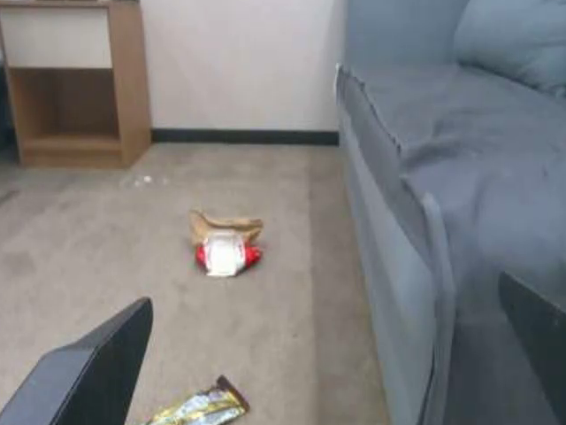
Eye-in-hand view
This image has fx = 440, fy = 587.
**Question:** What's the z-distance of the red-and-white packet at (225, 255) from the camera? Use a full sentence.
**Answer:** The range from the camera to the red-and-white packet at (225, 255) is 40.2 inches.

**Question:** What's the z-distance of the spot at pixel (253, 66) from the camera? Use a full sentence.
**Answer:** The range from the camera to the spot at pixel (253, 66) is 73.2 inches.

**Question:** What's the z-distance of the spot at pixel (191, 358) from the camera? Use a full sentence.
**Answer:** The range from the camera to the spot at pixel (191, 358) is 30.4 inches.

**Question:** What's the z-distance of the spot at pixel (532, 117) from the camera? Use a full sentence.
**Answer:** The range from the camera to the spot at pixel (532, 117) is 30.0 inches.

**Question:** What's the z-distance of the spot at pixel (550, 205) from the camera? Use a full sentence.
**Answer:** The range from the camera to the spot at pixel (550, 205) is 16.1 inches.

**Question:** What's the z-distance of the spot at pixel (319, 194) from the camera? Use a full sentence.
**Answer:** The range from the camera to the spot at pixel (319, 194) is 56.9 inches.

